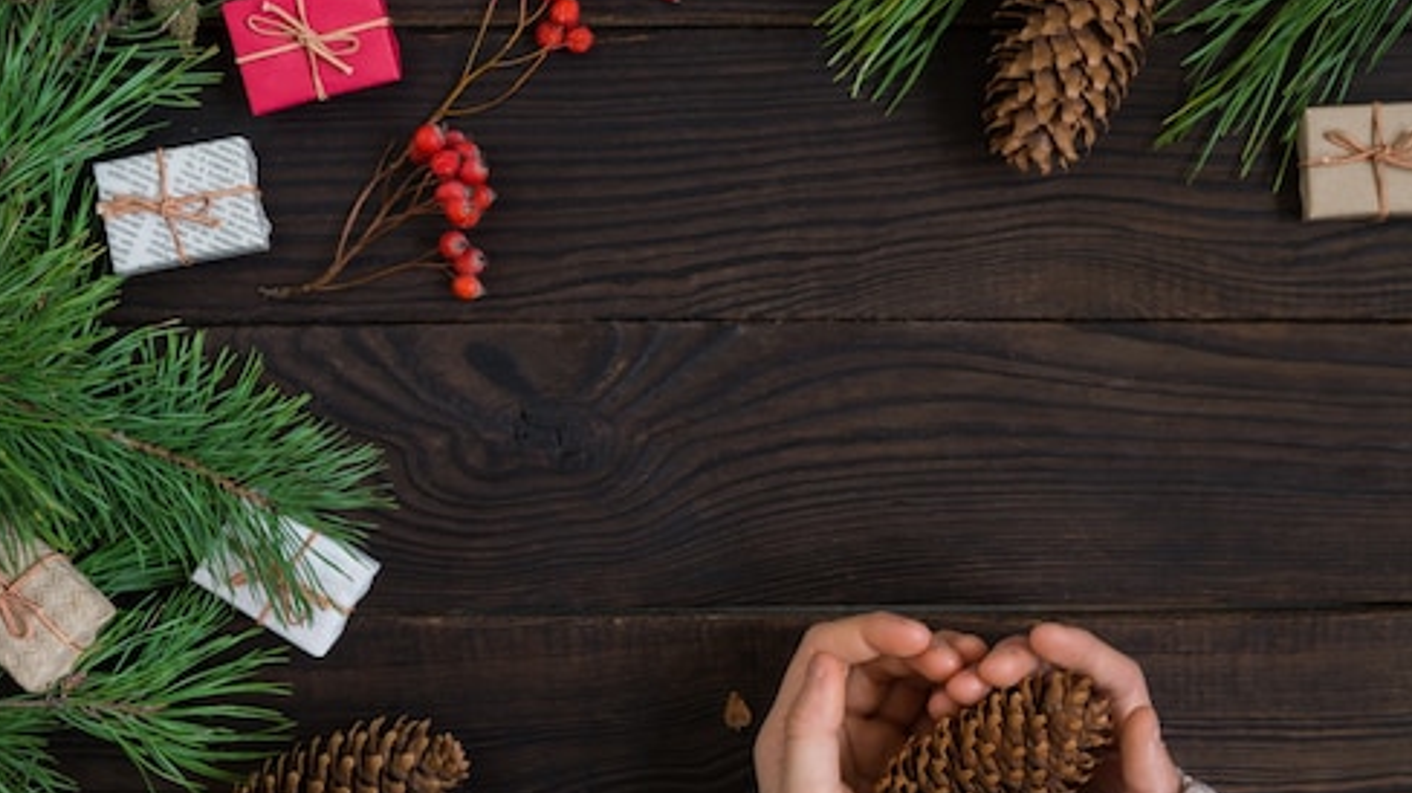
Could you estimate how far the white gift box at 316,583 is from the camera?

~43.7 in

